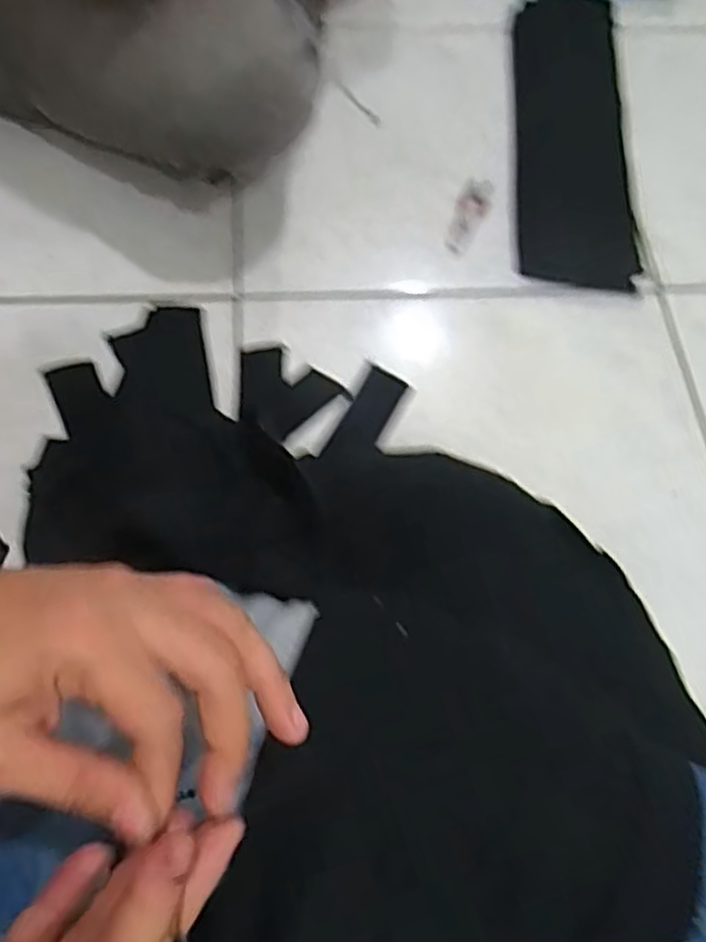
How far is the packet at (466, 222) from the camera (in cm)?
71.6
